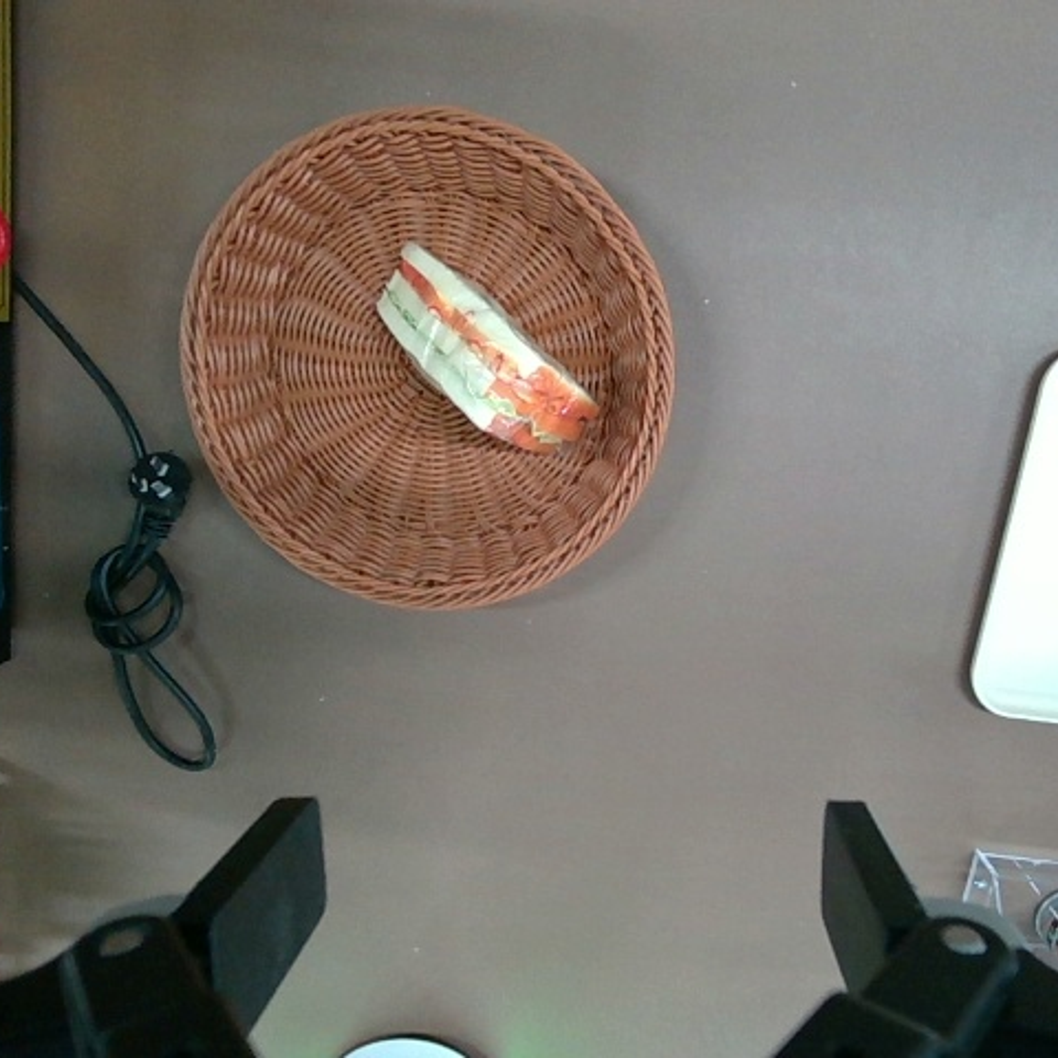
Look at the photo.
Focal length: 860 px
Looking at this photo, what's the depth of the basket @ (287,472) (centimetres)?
About 54.5 centimetres
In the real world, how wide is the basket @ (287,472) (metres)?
About 0.290 metres
